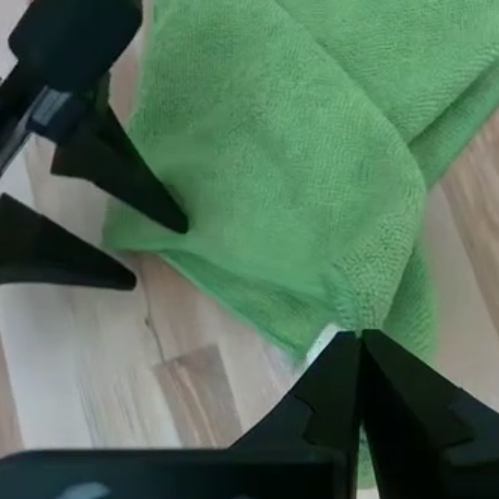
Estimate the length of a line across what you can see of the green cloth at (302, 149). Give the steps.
True span ≈ 16.5 cm
Opposite edges: (134, 114), (438, 179)
Span in pixels = √((438 - 134)² + (179 - 114)²) = 311 px
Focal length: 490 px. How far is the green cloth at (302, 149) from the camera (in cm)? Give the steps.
Distance from the camera = focal length · true span / span in pixels = 490 · 16.5 / 311 = 26.0 cm
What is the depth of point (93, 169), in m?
0.20
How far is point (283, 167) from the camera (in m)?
0.25
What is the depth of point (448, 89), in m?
0.23
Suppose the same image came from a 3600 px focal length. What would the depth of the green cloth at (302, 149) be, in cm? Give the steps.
Distance from the camera = focal length · true span / span in pixels = 3600 · 16.5 / 311 = 191.0 cm
